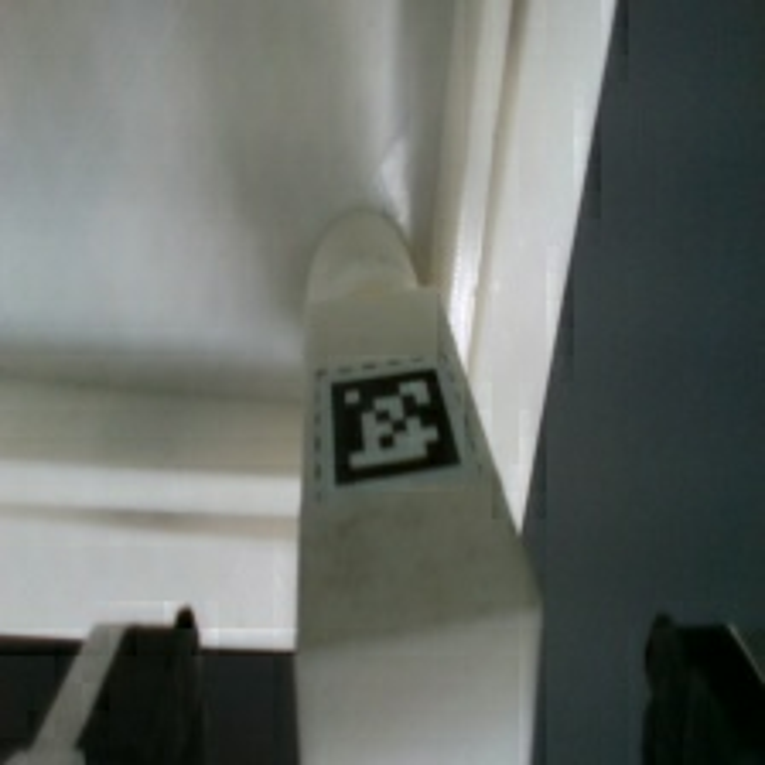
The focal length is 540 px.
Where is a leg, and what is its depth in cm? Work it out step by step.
Location: (418, 513)
Edge pixels: (302, 488), (500, 488)
Size in the image = 500 - 302 = 198 px
True size ≈ 3.1 cm
Depth = focal length * true size / size in the image = 540 * 3.1 / 198 = 8.5 cm
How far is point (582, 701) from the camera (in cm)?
21.7
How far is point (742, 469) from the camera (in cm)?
20.0
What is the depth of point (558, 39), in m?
0.124
